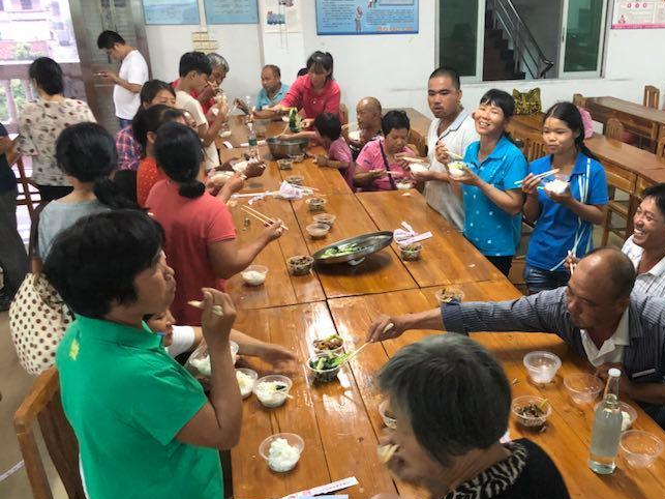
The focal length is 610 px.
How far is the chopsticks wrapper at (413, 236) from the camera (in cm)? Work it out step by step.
Edges: (392, 231), (432, 236)
Real size ~ 22.4 cm
Apparent size = sqrt((432 - 392)**2 + (236 - 231)**2) = 40 px
Depth = focal length * real size / apparent size = 610 * 22.4 / 40 = 341.6 cm
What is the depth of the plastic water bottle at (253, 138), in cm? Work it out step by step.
Edges: (249, 121), (255, 159)
Real size ~ 36.3 cm
Apparent size = sqrt((255 - 249)**2 + (159 - 121)**2) = 38 px
Depth = focal length * real size / apparent size = 610 * 36.3 / 38 = 582.7 cm
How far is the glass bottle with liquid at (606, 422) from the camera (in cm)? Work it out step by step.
Edges: (614, 369), (601, 475)
Real size ~ 29.4 cm
Apparent size = sqrt((614 - 601)**2 + (475 - 369)**2) = 107 px
Depth = focal length * real size / apparent size = 610 * 29.4 / 107 = 167.6 cm
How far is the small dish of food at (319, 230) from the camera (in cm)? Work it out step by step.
Edges: (305, 229), (330, 229)
Real size ~ 14.4 cm
Apparent size = 330 - 305 = 25 px
Depth = focal length * real size / apparent size = 610 * 14.4 / 25 = 351.4 cm
